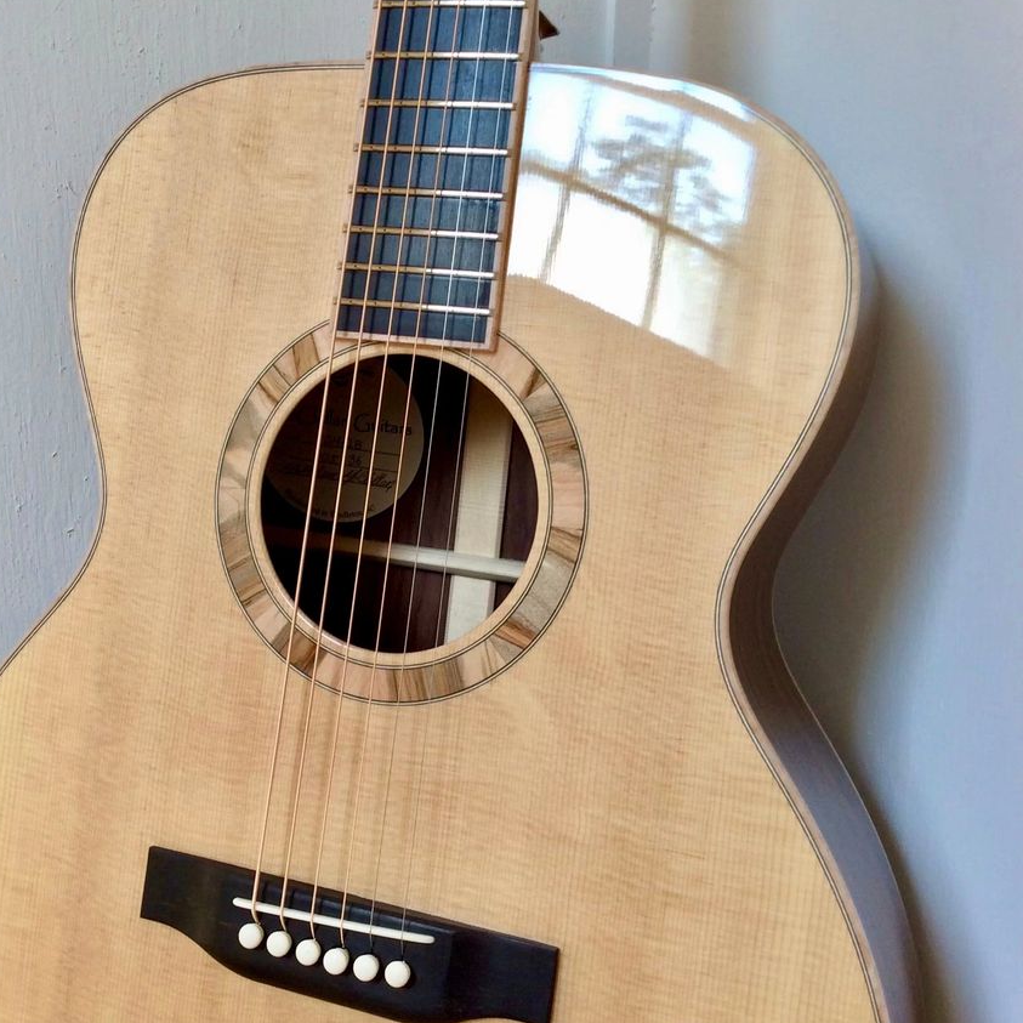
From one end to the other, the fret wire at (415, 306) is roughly 5 cm.
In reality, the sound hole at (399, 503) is 11 cm wide.
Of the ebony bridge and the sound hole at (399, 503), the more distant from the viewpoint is the sound hole.
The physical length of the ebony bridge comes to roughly 14 cm.
